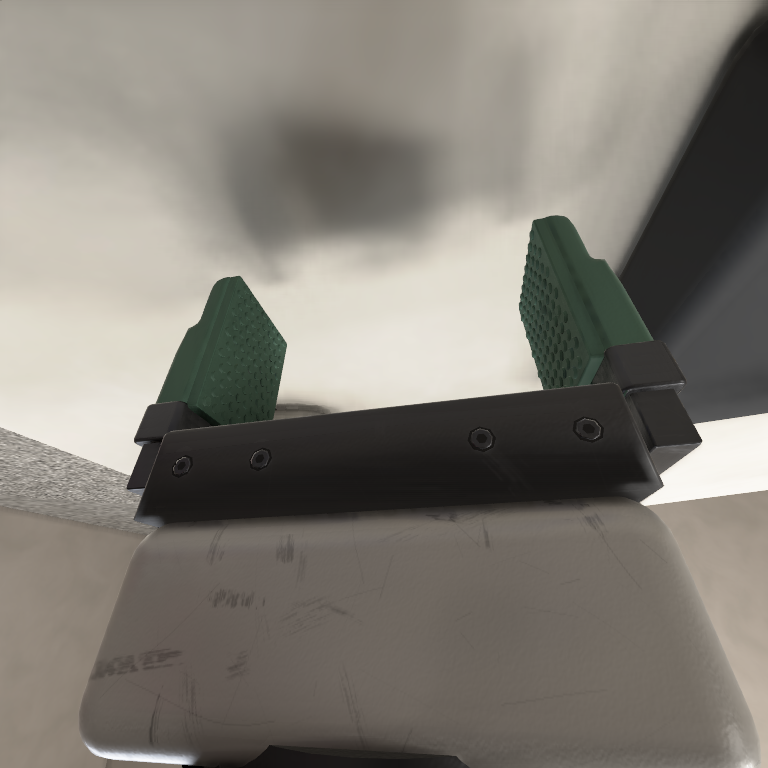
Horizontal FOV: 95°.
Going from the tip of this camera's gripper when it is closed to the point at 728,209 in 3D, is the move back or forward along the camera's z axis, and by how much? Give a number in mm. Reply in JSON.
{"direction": "back", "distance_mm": 18}

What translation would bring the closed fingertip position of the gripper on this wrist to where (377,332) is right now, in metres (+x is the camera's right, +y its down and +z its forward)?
(-0.005, 0.004, 0.069)

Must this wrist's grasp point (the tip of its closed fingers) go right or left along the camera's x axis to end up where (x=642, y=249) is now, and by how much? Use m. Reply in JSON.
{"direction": "right", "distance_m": 0.109}

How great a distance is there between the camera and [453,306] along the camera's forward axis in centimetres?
18.4

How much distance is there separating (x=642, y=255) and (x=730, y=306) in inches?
1.54

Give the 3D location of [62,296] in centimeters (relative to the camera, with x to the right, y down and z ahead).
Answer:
(-14.3, -3.9, 15.5)

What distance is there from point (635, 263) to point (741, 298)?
0.140ft

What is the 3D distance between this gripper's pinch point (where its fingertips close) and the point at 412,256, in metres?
0.038

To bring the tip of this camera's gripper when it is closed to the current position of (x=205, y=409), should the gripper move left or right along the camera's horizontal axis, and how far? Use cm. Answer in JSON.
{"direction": "left", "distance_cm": 4.9}

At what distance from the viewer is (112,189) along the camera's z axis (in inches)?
4.72

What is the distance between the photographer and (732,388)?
184 mm

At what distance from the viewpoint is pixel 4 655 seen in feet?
8.073

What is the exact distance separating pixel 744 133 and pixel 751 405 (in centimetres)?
17.7

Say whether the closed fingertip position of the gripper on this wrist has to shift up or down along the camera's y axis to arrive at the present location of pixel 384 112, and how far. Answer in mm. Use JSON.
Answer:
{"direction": "up", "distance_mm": 51}

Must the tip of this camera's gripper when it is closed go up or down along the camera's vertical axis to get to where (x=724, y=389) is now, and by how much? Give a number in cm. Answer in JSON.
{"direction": "down", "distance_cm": 3.6}

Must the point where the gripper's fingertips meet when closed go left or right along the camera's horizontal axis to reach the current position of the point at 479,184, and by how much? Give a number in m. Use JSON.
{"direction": "right", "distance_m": 0.034}

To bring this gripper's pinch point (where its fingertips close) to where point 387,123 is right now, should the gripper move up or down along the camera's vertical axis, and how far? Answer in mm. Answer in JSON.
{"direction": "up", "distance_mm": 50}

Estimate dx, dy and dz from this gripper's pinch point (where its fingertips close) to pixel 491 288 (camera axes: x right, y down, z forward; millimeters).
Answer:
(53, -15, 49)

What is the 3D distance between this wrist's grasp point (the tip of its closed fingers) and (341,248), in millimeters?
37

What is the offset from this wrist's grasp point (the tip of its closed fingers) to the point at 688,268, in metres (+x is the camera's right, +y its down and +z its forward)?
(0.110, -0.009, 0.001)
